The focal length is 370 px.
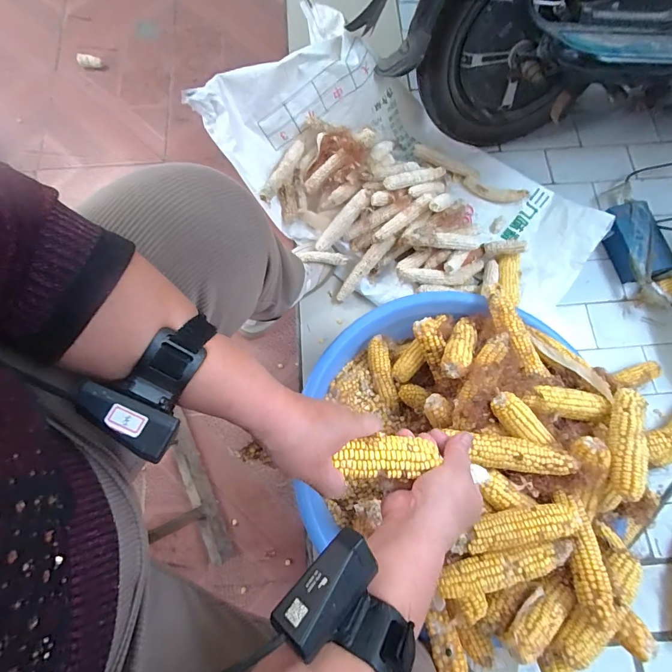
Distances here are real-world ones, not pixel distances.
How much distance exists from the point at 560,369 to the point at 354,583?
1.448 ft

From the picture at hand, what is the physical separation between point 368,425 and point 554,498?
0.283 m

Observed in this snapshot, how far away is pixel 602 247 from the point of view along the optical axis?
785mm

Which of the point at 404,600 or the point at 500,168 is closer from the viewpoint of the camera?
the point at 404,600

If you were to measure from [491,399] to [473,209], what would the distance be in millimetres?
519

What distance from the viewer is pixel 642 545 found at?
2.111 ft

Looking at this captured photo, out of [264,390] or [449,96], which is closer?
[264,390]

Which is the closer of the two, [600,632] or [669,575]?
[600,632]

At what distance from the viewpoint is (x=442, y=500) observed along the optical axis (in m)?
0.303

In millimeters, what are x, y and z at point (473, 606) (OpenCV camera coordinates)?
(163, 322, 434)

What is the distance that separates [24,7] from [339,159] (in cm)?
102.0

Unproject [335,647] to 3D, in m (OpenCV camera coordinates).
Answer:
(0.000, 0.193, 0.226)

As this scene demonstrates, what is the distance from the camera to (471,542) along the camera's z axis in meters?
0.423

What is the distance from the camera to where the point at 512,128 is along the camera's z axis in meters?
0.838

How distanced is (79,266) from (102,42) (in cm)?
107.2

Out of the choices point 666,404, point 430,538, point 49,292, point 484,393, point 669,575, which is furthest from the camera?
point 666,404

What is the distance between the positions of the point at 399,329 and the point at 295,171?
400 mm

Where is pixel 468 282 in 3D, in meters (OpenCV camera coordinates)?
(0.267, -0.107, 0.737)

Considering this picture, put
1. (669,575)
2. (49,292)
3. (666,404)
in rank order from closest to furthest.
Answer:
(49,292), (669,575), (666,404)

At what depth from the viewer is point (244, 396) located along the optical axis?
270 mm

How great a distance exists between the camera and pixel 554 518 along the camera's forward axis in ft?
1.349

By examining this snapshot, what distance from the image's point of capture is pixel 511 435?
1.519 ft

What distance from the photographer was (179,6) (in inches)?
35.26
